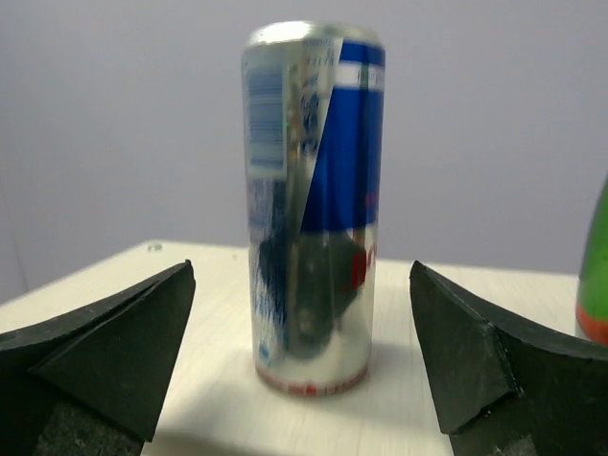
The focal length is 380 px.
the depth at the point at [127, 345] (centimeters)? 9.9 centimeters
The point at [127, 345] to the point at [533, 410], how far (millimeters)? 93 millimeters
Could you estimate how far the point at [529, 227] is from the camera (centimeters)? 43.2 centimeters
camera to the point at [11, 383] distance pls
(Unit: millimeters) 63 millimeters
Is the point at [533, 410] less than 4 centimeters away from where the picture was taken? nope
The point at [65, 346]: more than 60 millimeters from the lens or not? yep
